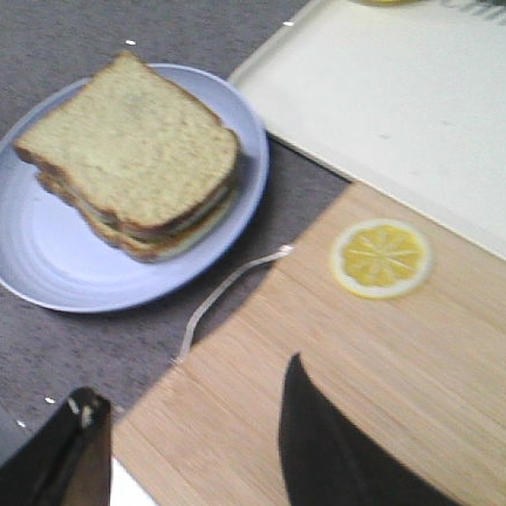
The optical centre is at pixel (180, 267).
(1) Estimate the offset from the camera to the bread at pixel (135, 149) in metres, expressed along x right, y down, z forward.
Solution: (-0.031, -0.082, 0.398)
